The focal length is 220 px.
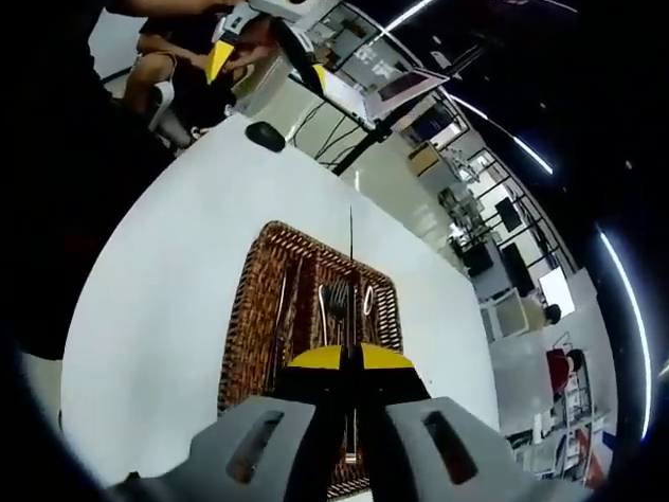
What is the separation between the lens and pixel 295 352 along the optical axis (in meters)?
0.252

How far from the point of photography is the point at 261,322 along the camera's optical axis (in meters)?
0.258

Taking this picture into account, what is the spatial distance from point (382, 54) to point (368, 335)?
254.26 inches

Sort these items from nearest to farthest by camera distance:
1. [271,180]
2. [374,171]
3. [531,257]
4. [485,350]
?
1. [271,180]
2. [485,350]
3. [374,171]
4. [531,257]

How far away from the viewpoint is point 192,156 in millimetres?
299

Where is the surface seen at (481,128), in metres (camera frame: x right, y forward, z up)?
(3.813, 4.269, 3.219)

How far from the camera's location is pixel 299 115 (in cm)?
240.2

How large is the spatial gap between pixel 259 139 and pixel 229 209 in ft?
0.677

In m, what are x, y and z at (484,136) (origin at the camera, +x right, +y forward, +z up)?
(3.897, 4.304, 3.020)

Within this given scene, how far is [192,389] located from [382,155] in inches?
165.70

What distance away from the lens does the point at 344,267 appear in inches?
14.44

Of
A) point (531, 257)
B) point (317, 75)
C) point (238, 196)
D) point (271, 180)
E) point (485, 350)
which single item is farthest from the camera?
point (531, 257)

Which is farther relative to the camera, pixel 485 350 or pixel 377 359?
pixel 485 350

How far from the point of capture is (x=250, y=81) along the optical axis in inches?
53.91

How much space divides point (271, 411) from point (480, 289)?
4.169 metres

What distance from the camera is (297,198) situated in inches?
16.74

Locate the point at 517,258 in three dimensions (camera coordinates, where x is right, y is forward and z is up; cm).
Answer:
(360.5, 333.5, -18.8)

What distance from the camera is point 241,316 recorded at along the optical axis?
202 millimetres

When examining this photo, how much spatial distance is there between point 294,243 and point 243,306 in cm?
13.9

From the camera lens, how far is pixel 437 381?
1.363ft

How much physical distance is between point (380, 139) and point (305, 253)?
53.0cm

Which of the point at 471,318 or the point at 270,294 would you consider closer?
the point at 270,294
